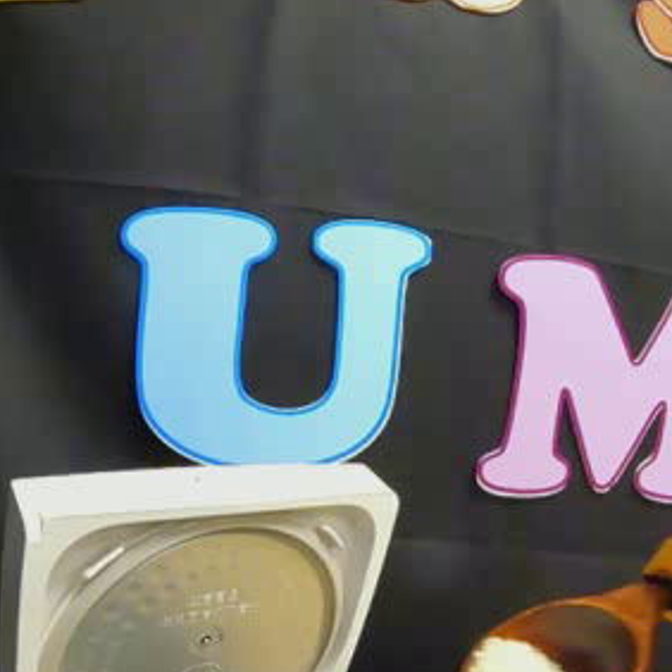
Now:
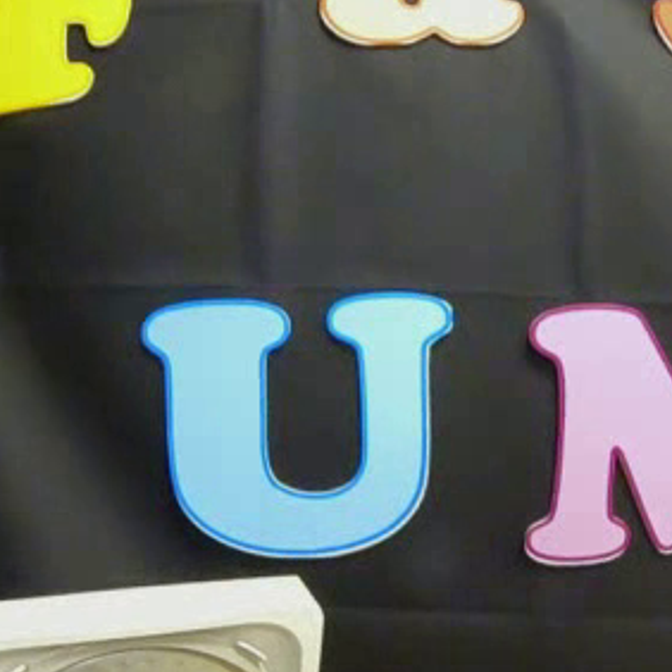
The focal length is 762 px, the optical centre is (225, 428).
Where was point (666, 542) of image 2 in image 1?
[600, 481]
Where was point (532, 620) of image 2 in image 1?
[477, 549]
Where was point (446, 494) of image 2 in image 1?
[403, 421]
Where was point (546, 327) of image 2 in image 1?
[514, 271]
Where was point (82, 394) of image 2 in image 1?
[41, 291]
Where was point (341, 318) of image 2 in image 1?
[327, 239]
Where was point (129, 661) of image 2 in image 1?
[219, 543]
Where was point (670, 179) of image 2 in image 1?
[633, 158]
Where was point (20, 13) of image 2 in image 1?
out of view
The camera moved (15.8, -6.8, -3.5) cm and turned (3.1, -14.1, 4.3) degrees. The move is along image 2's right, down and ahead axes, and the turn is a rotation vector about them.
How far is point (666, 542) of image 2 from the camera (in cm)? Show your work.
Same point in image 1: (600, 481)
Lens distortion: too large to triangulate
Depth by eye ~ 71.4 cm
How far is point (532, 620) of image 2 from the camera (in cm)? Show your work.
Same point in image 1: (477, 549)
Lens distortion: too large to triangulate
Depth by eye ~ 74.8 cm
